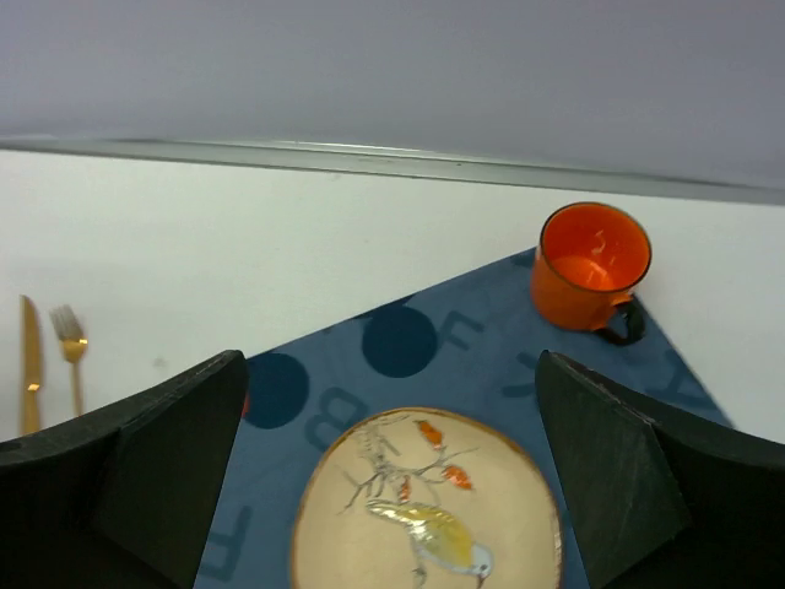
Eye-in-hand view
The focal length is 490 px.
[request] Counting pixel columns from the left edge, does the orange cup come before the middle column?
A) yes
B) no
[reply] B)
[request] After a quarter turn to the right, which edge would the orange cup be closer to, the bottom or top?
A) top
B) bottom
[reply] B)
